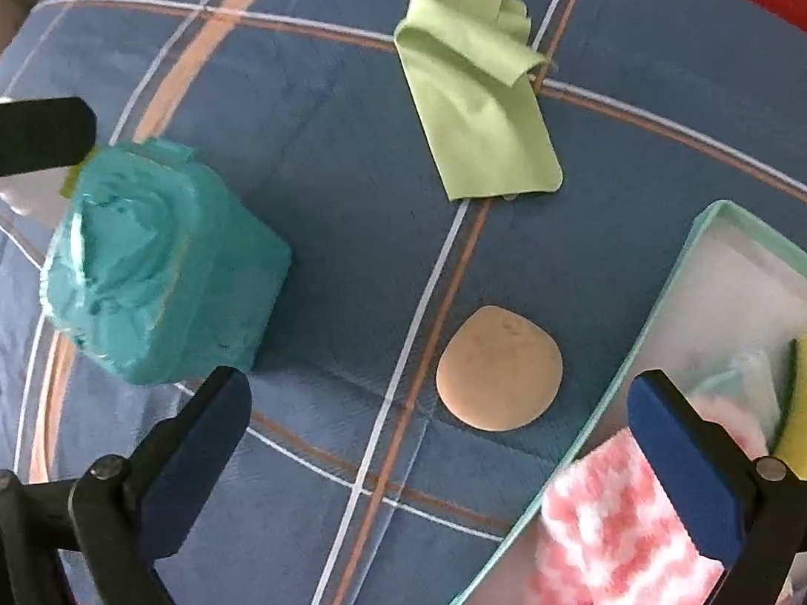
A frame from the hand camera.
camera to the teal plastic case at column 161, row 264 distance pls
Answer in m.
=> 0.128 meters
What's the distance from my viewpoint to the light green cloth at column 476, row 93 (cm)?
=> 21.3 centimeters
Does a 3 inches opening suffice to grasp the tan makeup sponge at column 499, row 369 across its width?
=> yes
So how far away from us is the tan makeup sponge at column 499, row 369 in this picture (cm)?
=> 17.6 centimeters
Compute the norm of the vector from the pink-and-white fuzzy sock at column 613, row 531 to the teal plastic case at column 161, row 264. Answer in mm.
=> 171 millimeters
